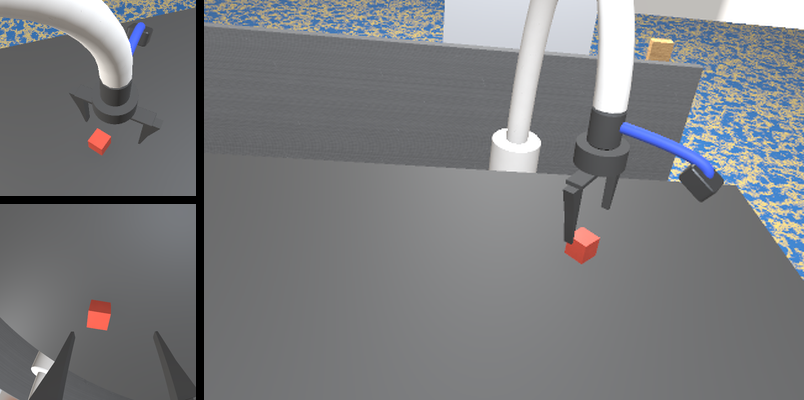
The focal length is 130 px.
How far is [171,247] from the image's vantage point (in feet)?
0.508

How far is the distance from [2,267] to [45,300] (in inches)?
4.32

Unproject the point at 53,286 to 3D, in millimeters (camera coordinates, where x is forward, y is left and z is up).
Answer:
(204, 74, 26)

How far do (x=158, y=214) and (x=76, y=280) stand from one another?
0.155 metres

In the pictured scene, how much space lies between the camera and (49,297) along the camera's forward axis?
21.5 cm

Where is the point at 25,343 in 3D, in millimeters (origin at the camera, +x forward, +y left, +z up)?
(556, 364, -206)

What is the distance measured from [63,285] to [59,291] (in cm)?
1.3

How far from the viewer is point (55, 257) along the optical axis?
0.180 m

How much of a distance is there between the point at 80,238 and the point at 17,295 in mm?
162

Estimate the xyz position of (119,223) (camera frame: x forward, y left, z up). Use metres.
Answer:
(0.148, -0.027, 0.104)

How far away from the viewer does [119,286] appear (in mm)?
195

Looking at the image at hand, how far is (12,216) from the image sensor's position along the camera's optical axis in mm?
145

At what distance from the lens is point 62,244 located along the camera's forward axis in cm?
16.9

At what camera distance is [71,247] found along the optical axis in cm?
17.1

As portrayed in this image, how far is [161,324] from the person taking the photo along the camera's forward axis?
0.226m

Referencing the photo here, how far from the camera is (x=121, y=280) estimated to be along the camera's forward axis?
0.622ft
